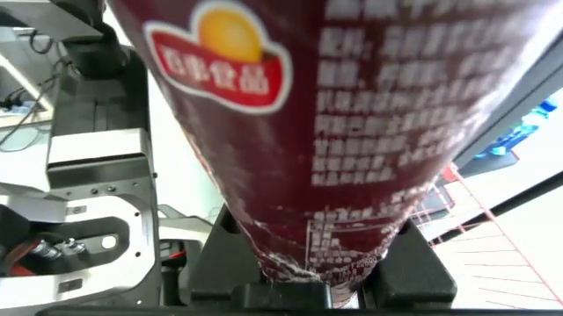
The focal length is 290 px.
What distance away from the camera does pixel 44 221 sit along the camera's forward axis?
0.353 meters

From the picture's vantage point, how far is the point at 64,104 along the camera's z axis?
460 millimetres

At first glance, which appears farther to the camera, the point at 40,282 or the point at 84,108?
the point at 84,108

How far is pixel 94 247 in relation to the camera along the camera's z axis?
0.385 meters

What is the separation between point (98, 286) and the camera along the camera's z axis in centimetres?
35.5

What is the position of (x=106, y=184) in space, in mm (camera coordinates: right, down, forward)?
(-260, 42, 427)

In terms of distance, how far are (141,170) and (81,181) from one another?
8.3cm

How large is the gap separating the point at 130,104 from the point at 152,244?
23.8cm

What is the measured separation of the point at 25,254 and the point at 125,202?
118 millimetres

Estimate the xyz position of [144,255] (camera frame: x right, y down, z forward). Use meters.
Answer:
(-0.182, 0.133, 0.384)

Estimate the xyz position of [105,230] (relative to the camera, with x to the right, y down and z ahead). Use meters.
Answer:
(-0.242, 0.102, 0.396)

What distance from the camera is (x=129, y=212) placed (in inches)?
15.95

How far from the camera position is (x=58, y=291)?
0.337 metres

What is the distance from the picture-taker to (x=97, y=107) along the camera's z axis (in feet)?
1.523

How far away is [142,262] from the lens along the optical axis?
37.9 centimetres

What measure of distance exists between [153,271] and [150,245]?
3.5 centimetres

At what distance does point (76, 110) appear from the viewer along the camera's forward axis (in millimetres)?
457

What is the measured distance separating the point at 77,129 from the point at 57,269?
0.203 meters

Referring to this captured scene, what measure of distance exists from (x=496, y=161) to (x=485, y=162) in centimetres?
3.2
